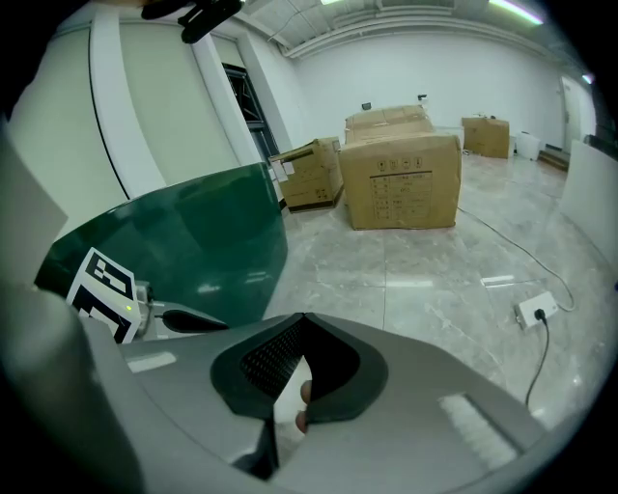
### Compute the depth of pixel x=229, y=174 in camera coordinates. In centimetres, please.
Its depth is about 38.2 centimetres.

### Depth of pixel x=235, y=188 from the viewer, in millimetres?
It's roughly 411 millimetres from the lens.

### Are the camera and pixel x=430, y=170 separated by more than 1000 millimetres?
Nope

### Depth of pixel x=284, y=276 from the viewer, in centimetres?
Estimated at 70.7 centimetres.

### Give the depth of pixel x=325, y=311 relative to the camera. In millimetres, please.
Its depth is about 495 millimetres.

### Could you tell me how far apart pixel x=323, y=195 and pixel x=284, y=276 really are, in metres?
Straight line: 0.717 metres.

